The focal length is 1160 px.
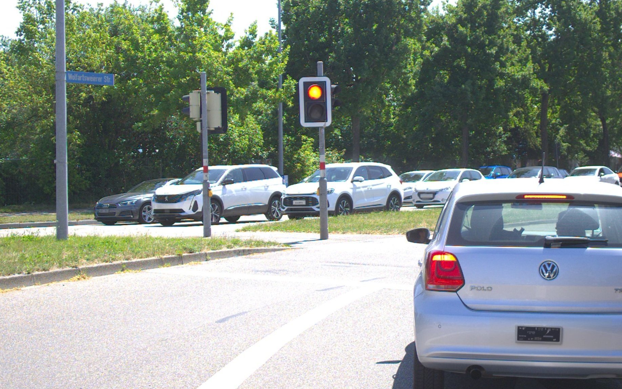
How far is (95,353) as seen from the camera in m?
9.41

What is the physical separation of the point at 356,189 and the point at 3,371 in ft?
77.1

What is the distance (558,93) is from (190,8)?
30.2 meters

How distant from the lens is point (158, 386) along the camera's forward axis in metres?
8.27

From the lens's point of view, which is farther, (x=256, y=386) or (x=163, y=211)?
(x=163, y=211)

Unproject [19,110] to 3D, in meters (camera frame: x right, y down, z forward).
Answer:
(-10.38, -2.98, 41.28)

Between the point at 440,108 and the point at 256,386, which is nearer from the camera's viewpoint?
the point at 256,386

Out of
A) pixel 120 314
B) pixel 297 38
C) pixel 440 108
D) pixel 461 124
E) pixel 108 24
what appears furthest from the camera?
pixel 461 124

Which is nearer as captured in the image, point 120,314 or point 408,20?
point 120,314

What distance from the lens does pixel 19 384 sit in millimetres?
8241

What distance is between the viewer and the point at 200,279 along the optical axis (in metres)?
15.8

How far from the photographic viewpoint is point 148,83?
134 feet

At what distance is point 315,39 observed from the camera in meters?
47.5

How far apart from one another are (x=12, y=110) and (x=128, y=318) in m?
31.0

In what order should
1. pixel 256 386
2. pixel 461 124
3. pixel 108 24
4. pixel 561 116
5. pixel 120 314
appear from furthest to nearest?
pixel 561 116 → pixel 461 124 → pixel 108 24 → pixel 120 314 → pixel 256 386

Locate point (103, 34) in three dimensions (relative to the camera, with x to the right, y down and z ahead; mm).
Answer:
(-7368, -5663, 41122)

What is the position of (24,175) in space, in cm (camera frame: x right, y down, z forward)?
(-1060, -71, 4287)

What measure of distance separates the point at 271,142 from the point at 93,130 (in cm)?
970

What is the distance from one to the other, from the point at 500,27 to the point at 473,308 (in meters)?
52.0

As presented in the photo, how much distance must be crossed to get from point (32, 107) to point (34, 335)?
32.5 metres

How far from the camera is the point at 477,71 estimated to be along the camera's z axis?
5717 cm

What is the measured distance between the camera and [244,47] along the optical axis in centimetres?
4284

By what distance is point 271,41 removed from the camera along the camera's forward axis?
142 feet
